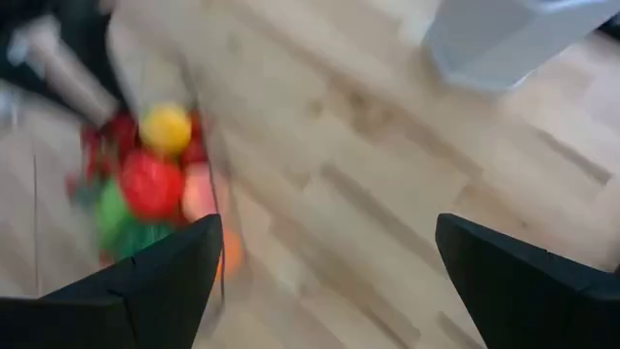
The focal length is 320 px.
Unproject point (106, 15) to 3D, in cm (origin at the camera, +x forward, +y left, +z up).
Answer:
(20.1, 13.1, 10.3)

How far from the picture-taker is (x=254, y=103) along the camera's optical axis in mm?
384

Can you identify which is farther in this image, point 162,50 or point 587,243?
point 162,50

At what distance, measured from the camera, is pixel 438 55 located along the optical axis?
35.5 centimetres

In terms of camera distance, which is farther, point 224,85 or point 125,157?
point 224,85

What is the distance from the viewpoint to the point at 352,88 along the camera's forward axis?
1.235ft

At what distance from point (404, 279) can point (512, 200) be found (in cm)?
14.0

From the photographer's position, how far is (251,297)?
32.9 cm

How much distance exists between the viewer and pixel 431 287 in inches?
12.40

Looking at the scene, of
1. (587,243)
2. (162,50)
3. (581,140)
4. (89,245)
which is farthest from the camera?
(162,50)

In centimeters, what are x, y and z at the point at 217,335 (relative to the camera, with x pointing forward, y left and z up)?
(32.3, 9.4, -16.5)

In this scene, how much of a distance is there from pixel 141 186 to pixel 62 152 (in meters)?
0.19

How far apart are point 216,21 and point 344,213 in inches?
11.92

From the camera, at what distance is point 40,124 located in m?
0.41

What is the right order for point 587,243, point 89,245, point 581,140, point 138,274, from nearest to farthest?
point 138,274, point 587,243, point 581,140, point 89,245

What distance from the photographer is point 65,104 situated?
196 mm

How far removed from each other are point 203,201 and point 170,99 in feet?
0.54

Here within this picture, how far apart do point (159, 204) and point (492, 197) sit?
33.3cm

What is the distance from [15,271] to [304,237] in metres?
0.34

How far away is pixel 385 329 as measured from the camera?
1.016 ft

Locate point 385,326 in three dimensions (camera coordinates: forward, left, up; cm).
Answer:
(31.1, -7.4, -14.8)

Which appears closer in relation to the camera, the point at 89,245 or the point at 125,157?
the point at 125,157

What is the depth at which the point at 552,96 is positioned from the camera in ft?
1.15
